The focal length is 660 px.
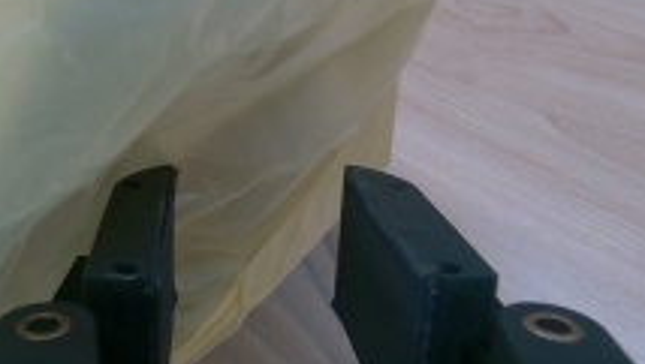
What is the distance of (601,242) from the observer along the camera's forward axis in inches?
12.01

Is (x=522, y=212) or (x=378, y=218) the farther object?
(x=522, y=212)

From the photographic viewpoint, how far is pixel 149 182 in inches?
4.31

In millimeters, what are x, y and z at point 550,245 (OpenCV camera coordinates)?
(97, 28, 309)

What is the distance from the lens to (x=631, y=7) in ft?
1.16

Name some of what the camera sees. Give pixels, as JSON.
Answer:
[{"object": "bag", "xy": [16, 43]}]

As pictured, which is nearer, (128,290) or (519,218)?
(128,290)

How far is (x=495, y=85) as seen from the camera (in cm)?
35.0

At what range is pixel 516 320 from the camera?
0.251 ft

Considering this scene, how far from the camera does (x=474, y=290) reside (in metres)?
0.08

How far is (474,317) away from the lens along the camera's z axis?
7.9cm

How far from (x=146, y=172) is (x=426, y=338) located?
0.06 meters

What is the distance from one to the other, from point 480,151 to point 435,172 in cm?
2.3

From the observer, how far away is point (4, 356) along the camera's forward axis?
6.2 centimetres

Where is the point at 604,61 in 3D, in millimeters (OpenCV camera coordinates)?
(132, -58, 342)

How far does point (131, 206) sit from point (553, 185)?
0.858 feet
